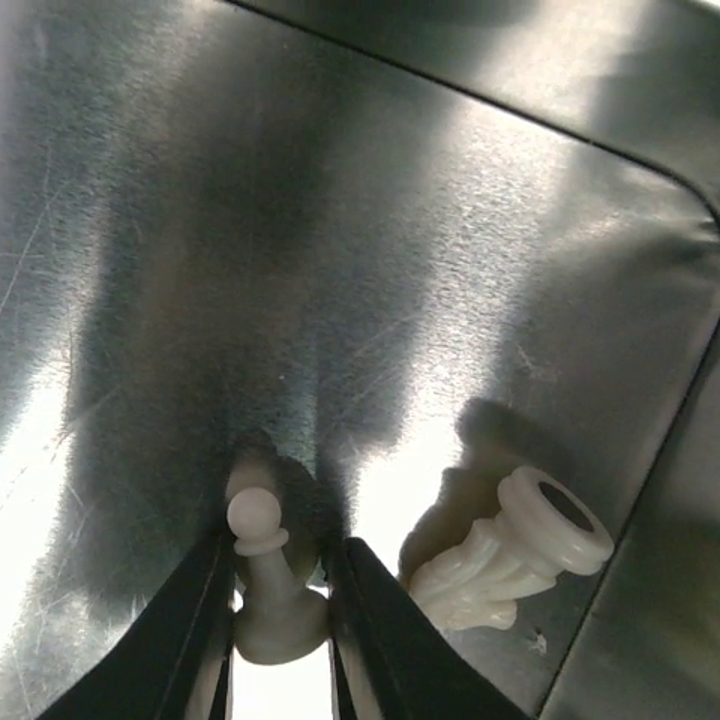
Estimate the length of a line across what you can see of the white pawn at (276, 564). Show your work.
True span ≈ 2.4 cm
Endpoints: (272, 494), (283, 661)
Apparent span = √((283 - 272)² + (661 - 494)²) = 167 px
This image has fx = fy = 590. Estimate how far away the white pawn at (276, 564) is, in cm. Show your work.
Depth = focal length · true span / apparent span = 590 · 2.4 / 167 = 8.5 cm
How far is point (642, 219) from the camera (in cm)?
9.1
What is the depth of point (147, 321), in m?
0.088
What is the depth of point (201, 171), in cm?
8.4
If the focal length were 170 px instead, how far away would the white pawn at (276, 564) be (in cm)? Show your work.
Depth = focal length · true span / apparent span = 170 · 2.4 / 167 = 2.4 cm
